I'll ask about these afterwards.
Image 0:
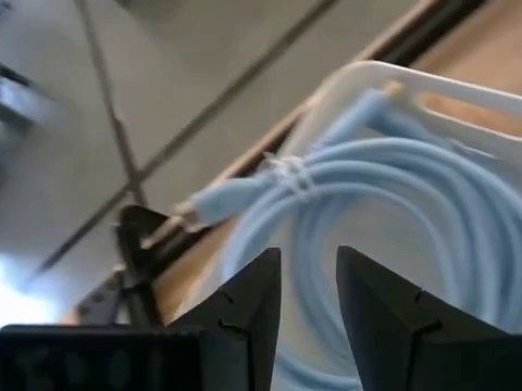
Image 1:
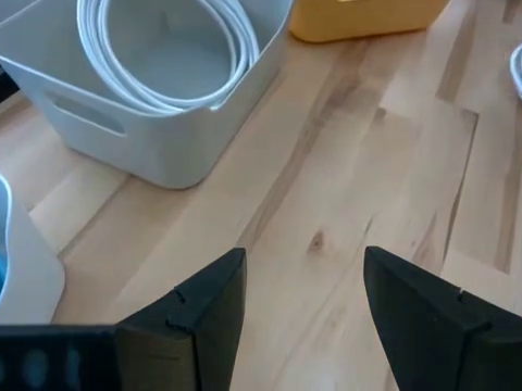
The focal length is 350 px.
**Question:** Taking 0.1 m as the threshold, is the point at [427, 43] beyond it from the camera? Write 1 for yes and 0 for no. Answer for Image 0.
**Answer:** 1

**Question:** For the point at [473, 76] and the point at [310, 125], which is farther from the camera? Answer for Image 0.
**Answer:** I'd go with the point at [473, 76].

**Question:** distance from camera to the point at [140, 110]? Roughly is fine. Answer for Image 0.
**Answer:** 1.98 m.

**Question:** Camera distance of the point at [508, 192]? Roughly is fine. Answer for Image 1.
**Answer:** Maybe 0.27 m.

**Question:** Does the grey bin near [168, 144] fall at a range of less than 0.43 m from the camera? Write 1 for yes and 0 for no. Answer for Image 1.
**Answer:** 1

